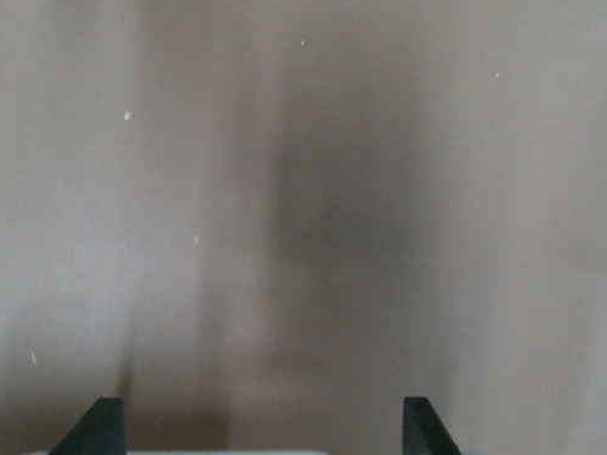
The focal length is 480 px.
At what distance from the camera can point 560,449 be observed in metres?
0.428

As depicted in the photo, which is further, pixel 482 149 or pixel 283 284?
pixel 482 149

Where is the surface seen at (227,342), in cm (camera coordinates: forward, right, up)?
(36.3, -5.9, -8.9)

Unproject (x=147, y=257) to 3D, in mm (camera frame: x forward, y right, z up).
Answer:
(351, -118, -23)

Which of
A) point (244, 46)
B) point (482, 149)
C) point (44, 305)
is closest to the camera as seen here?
point (44, 305)

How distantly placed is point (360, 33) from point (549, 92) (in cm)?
17.8

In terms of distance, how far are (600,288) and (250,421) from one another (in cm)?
33.3

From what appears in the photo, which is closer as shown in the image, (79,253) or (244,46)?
(79,253)

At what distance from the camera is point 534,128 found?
43.0 cm

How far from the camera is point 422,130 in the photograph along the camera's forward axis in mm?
405

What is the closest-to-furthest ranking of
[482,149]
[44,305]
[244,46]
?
1. [44,305]
2. [244,46]
3. [482,149]

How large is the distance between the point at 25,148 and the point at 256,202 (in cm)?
17.2

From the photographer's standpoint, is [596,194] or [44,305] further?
[596,194]

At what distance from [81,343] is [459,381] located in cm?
30.8

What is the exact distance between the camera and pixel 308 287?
37.9 cm

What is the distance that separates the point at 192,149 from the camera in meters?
0.362

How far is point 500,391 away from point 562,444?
81 mm

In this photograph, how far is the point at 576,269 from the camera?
43.6 cm

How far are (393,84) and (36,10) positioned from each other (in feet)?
0.902

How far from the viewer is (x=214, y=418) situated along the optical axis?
358mm

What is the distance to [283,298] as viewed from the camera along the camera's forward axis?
14.74 inches

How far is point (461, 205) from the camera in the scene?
16.27 inches

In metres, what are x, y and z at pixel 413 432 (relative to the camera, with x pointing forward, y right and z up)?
(0.137, 0.032, -0.060)
